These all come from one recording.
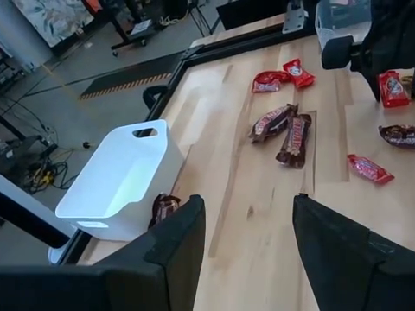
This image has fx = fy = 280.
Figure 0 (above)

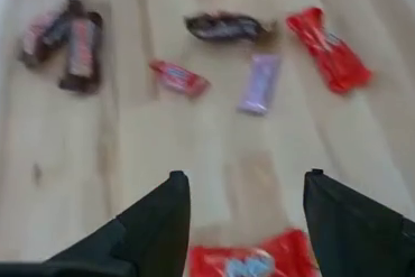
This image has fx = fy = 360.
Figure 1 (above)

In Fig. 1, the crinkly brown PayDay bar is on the left.
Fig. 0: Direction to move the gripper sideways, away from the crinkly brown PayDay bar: left.
